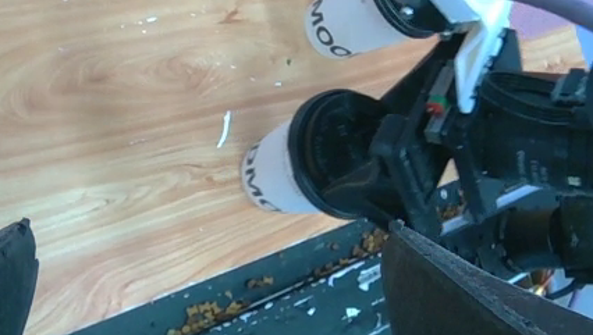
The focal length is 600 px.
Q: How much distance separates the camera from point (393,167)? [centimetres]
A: It's roughly 29.1 cm from the lens.
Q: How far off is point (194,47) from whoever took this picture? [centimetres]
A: The depth is 49.1 cm.
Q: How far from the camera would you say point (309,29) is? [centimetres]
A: Approximately 55.7 cm.
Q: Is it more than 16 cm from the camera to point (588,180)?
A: Yes
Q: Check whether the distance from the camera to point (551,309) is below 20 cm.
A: Yes
